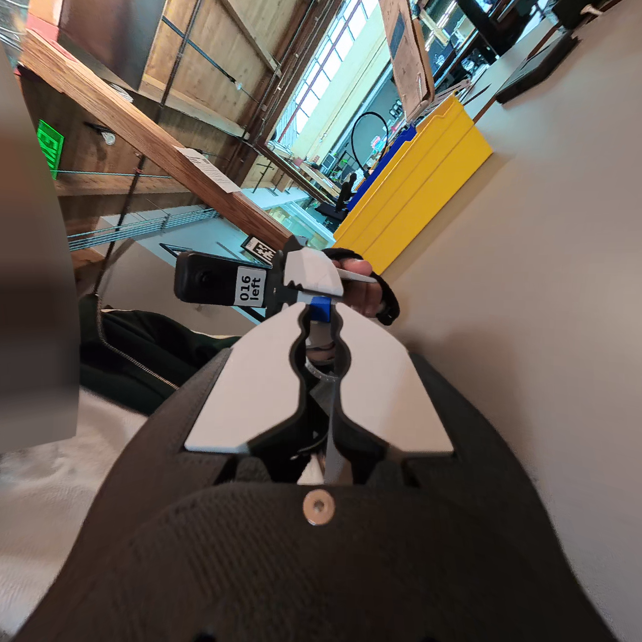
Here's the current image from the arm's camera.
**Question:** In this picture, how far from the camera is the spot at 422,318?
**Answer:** 27.8 cm.

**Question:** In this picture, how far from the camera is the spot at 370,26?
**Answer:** 496.2 cm.

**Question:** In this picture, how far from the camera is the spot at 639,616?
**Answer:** 7.7 cm.

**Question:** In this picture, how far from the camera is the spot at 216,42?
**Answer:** 358.6 cm.

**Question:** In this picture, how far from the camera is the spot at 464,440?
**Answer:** 6.7 cm.

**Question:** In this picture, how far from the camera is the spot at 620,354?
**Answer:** 12.0 cm.

